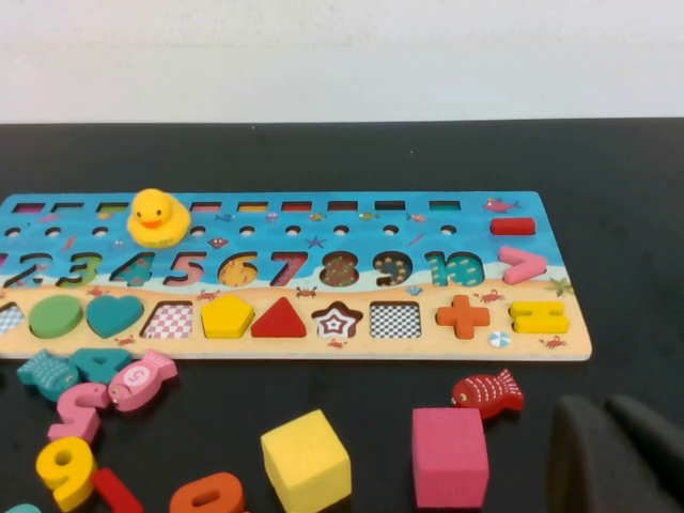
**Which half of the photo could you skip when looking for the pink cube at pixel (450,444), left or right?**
left

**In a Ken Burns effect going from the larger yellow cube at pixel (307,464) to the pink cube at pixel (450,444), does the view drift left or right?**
right

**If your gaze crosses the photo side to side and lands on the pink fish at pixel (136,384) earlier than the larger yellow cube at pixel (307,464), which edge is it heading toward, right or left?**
right

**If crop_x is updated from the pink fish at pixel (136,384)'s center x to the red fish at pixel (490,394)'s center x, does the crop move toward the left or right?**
right

